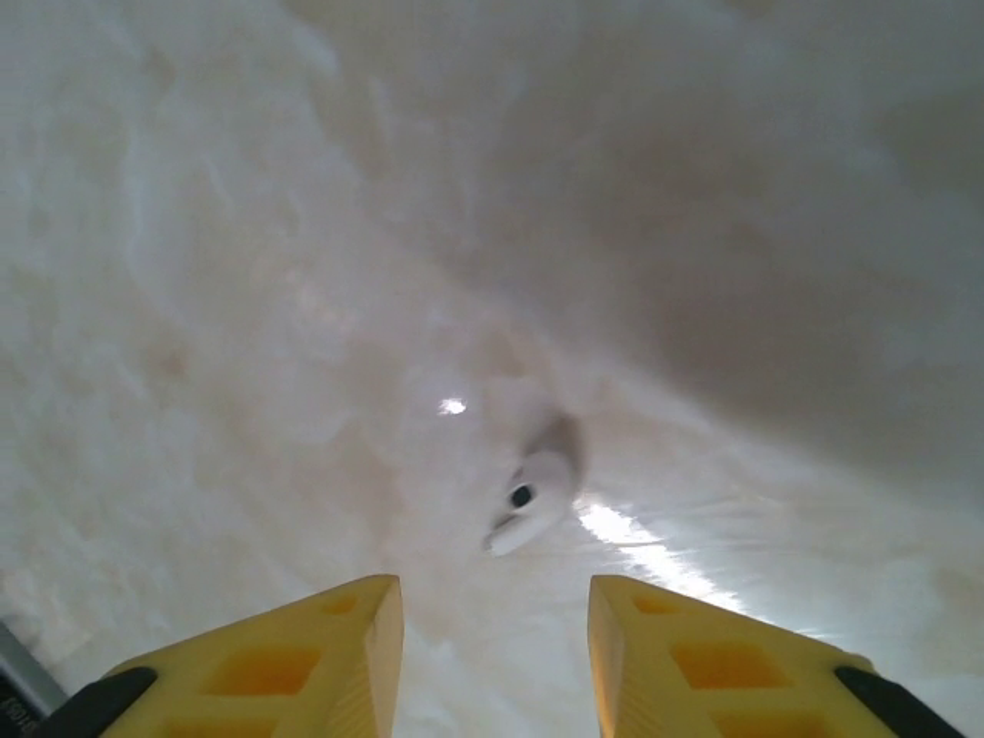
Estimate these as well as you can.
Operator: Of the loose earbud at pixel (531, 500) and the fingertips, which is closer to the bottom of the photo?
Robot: the fingertips
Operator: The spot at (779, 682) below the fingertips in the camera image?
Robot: yes
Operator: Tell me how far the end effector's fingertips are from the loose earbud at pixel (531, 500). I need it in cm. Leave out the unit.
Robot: 4.0
